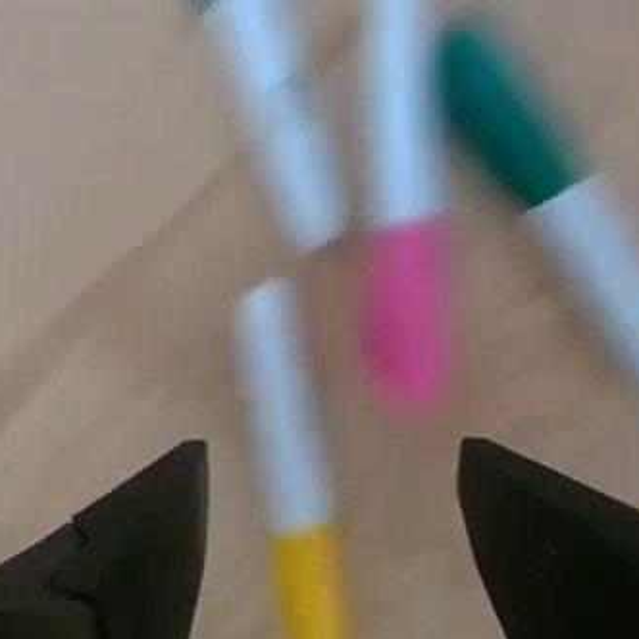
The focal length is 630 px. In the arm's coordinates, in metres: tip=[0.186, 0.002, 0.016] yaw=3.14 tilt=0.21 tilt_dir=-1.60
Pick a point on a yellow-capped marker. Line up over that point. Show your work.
Yellow-capped marker: pixel (291, 497)
Going straight down, the gripper lands at: (317, 424)
Offset right in the picture ≈ -0.006 m
Offset up in the picture ≈ -0.014 m
Picture right, in the arm's axes = (cos(yaw), sin(yaw)) = (cos(3.14), sin(3.14)) = (-1.000, 0.002)
Picture up, in the arm's axes = (-sin(yaw), cos(yaw)) = (-0.002, -1.000)
Move = offset right × picture right + offset up × picture up = -0.006 × (-1.000, 0.002) + (-0.014) × (-0.002, -1.000) = (0.006, 0.014) m
Target = tip + move = (0.186, 0.002) + (0.006, 0.014) = (0.192, 0.016) m
Length of the move = √(0.006² + 0.014²) = 0.015 m
Lined up to begin with (within 0.02 m)? 0.015 < 0.02, so yes
